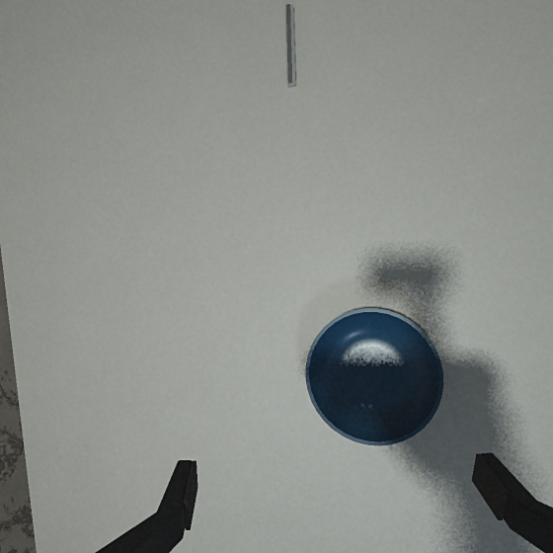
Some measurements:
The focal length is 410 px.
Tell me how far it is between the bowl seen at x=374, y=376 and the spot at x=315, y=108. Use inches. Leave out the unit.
9.9
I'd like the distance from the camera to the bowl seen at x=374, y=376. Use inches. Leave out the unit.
13.5
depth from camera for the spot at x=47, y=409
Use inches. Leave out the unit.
16.7
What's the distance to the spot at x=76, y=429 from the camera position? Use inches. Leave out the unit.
16.3
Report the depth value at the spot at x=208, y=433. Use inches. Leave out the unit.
14.9
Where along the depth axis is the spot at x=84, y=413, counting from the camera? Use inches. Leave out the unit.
16.3
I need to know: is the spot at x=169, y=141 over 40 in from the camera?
no
